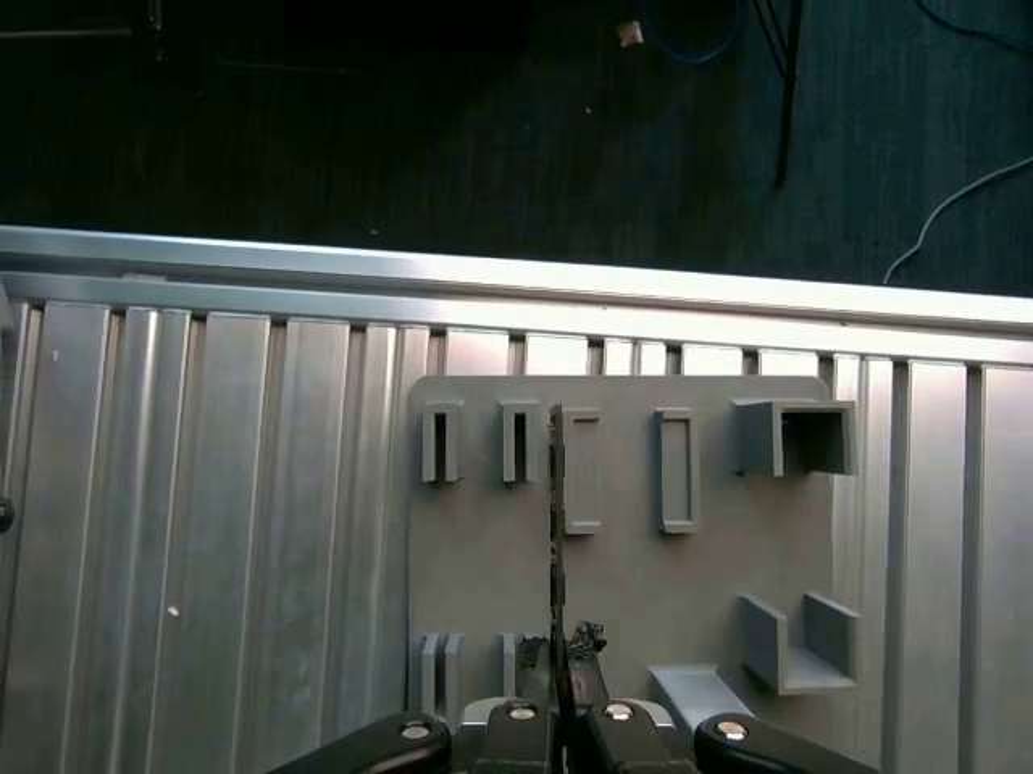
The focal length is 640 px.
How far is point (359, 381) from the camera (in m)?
0.312
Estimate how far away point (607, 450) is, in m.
0.308
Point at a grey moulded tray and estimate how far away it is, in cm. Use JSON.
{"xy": [698, 549], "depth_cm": 30.8}
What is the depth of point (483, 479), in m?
0.306
